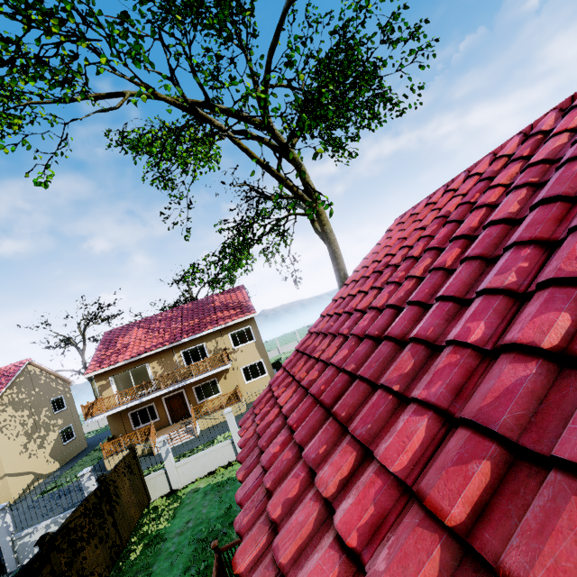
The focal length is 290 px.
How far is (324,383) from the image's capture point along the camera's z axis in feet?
12.5

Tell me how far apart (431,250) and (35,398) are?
34.1 meters

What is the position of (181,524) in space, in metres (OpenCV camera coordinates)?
(-3.76, 8.29, 10.15)

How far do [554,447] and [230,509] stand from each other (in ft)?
38.0

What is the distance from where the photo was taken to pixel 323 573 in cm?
170

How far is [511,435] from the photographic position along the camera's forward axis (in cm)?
138

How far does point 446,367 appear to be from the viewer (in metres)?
2.01

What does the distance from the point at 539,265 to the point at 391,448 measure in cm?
166

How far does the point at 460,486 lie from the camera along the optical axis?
1.38 meters

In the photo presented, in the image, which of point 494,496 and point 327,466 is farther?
point 327,466

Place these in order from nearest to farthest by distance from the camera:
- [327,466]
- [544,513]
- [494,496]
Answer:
1. [544,513]
2. [494,496]
3. [327,466]

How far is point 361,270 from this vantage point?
6.59 m

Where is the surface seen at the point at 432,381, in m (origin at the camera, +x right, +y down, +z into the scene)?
(1.00, 0.65, 2.01)

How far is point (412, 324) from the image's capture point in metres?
2.98

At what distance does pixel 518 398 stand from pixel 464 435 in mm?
327

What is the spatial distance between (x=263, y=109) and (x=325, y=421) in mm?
22029

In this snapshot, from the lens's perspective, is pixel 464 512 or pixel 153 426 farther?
pixel 153 426

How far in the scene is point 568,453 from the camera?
1098mm

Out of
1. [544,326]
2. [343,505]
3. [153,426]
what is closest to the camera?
[544,326]

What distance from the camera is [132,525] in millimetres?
10961

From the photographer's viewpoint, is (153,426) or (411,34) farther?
(153,426)

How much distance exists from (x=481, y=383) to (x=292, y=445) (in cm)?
226

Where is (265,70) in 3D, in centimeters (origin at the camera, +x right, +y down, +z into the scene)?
(-154, -1461, 1936)
